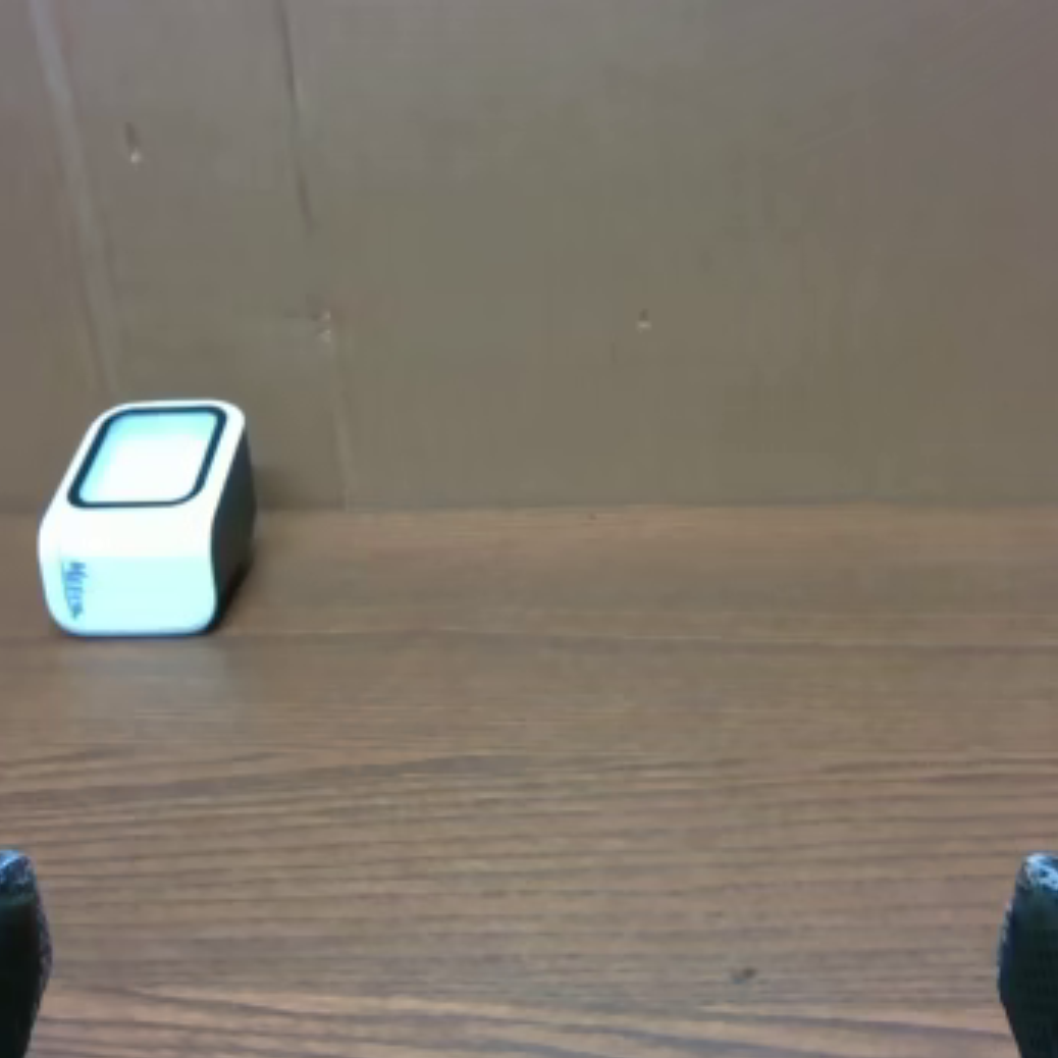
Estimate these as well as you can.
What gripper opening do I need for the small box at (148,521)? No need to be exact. About 11 centimetres
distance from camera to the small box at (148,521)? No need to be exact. About 50 centimetres
